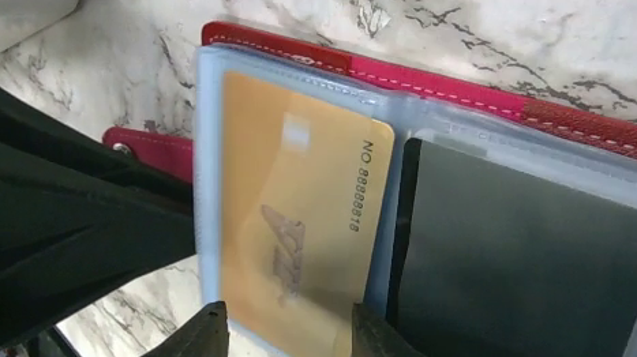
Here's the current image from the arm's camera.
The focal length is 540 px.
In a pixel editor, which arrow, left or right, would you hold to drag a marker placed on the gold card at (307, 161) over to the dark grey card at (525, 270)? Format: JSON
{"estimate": "right"}
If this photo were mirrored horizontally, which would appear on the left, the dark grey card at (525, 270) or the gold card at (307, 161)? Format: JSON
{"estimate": "the dark grey card"}
